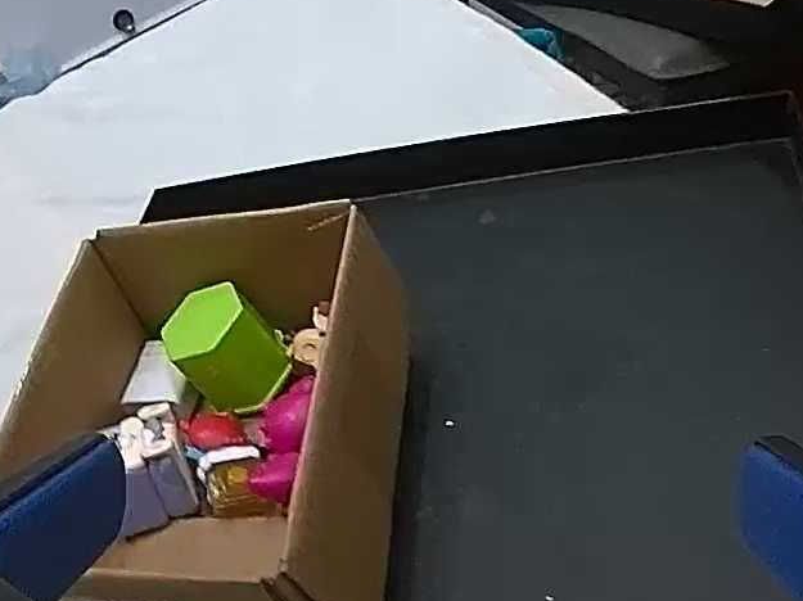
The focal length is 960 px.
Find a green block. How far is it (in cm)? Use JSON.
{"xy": [219, 340], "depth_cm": 46.6}
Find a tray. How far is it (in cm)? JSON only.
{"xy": [632, 294], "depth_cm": 51.2}
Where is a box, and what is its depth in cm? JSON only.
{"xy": [283, 596], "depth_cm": 32.8}
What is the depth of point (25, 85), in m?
1.65
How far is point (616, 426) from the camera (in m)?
0.45
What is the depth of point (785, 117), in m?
0.56
